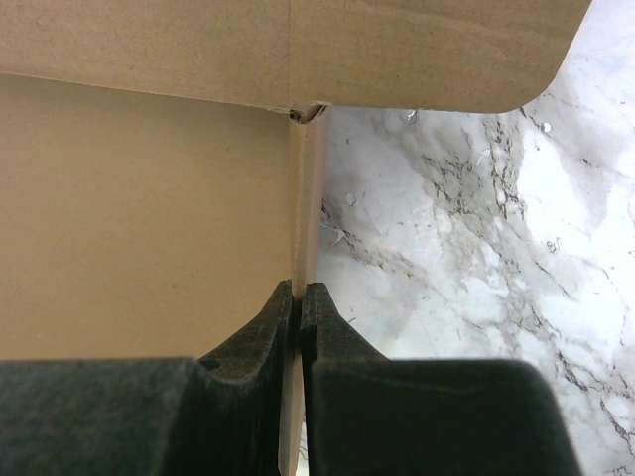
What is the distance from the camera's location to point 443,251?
0.198 meters

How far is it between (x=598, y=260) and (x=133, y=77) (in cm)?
21.4

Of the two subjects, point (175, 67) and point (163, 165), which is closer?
point (175, 67)

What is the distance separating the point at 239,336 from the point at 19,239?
187 millimetres

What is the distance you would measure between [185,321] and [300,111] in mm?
158

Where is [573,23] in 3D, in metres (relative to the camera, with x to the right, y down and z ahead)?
(0.052, -0.044, 0.079)

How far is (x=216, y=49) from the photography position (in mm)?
95

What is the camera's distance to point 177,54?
0.320 feet

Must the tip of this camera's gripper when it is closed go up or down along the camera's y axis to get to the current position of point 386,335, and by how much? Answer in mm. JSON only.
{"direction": "down", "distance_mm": 35}

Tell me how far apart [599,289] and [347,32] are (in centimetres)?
18.9

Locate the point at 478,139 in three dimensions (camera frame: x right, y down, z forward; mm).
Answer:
(74, -46, 179)

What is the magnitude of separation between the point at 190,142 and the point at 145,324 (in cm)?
11.0

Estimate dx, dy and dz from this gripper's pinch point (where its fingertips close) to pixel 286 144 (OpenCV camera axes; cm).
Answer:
(-0.8, -6.1, 2.5)

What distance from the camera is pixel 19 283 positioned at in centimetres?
22.1

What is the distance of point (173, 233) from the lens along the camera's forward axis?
0.646 feet

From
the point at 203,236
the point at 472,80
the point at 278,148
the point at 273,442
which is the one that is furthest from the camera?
the point at 203,236

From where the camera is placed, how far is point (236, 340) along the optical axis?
8.9 centimetres

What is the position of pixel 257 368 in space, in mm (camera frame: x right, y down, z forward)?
(-11, 23, 69)

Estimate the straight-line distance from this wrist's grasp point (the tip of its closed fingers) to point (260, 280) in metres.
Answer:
0.057

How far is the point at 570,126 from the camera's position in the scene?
174 mm

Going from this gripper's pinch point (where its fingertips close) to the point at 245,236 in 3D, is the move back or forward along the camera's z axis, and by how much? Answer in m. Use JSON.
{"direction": "forward", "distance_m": 0.044}

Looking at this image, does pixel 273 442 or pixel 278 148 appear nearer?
pixel 273 442

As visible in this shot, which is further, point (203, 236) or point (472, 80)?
point (203, 236)

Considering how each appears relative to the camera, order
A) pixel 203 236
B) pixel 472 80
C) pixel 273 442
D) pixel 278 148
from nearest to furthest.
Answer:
pixel 273 442, pixel 472 80, pixel 278 148, pixel 203 236

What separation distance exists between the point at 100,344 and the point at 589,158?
0.280 metres

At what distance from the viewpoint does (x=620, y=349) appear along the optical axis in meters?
0.205

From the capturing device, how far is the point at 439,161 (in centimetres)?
18.4
